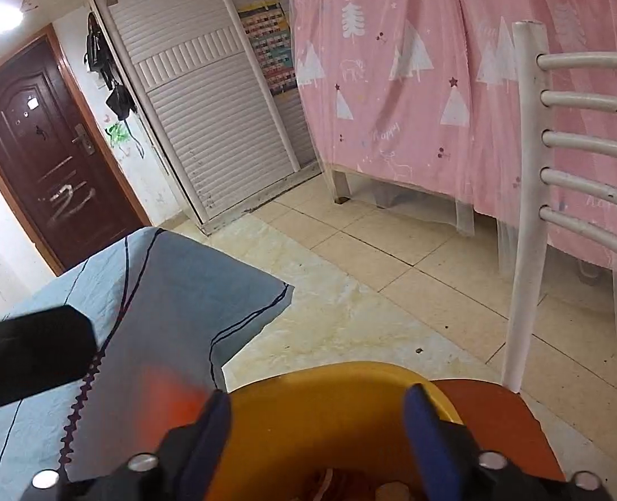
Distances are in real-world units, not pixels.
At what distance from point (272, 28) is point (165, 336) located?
2389 mm

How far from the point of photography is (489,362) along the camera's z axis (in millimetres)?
863

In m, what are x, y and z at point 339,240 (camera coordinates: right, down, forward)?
(0.146, -0.047, 1.650)

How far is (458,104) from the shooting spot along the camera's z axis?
3.375 ft

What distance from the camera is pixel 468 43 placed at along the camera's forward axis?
892 millimetres

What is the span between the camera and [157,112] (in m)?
1.82

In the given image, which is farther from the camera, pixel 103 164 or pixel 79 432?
pixel 103 164

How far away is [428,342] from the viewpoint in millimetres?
1004

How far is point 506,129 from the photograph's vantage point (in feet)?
2.98

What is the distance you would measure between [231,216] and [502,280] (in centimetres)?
172.1

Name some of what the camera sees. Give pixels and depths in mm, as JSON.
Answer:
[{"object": "orange seat", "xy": [500, 421], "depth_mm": 341}, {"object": "light-blue sheet", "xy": [178, 296], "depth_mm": 315}, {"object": "yellow bin", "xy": [342, 392], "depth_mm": 244}]

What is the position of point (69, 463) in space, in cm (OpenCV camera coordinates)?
(-11.2, 9.2, 10.9)

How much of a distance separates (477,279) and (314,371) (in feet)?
3.55

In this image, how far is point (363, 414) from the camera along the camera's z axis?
0.25m

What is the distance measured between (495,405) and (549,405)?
0.54 meters

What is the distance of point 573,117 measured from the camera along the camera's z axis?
27.28 inches

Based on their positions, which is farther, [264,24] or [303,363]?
[264,24]

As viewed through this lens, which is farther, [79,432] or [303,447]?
[303,447]
